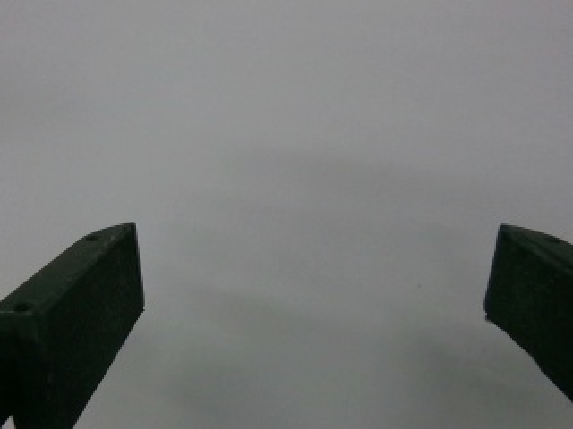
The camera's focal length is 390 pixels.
Query: For this image, determine the depth of the spot at pixel (154, 61). Roughly is fine.
Result: 20 centimetres
Query: The spot at pixel (403, 370) or the spot at pixel (478, 47), farther from camera?
Result: the spot at pixel (478, 47)
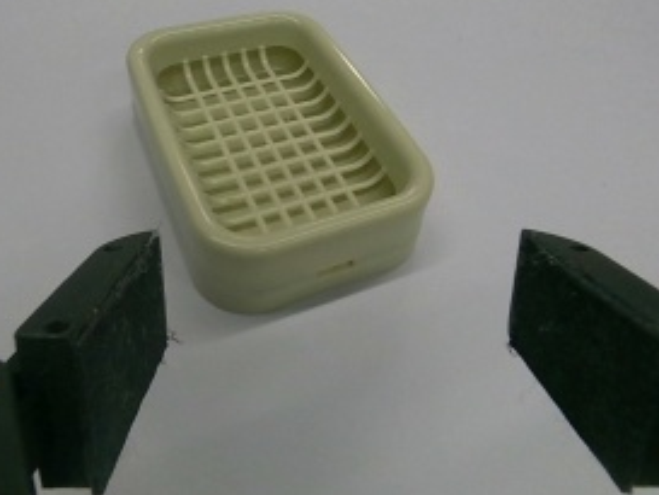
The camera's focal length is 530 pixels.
Query: For this image, determine the depth of the spot at pixel (650, 310). Roughly is fine.
Result: 8 centimetres
Query: The spot at pixel (213, 95) or the spot at pixel (10, 266), farther from camera?
Result: the spot at pixel (213, 95)
